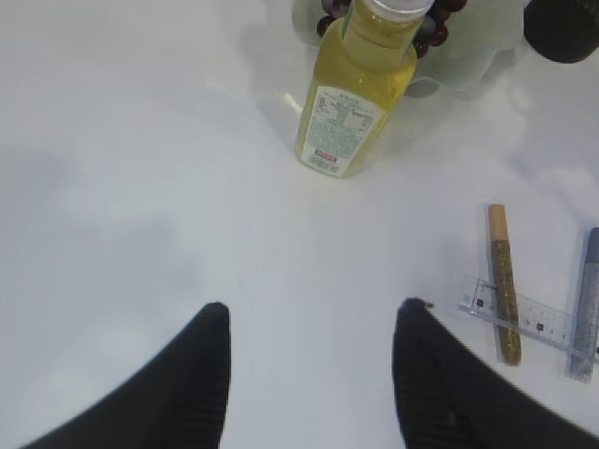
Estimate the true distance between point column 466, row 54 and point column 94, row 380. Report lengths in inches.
15.9 in.
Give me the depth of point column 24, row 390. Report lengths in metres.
0.350 m.
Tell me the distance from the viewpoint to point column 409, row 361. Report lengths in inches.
4.2 in.
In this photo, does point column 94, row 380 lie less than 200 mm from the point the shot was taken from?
No.
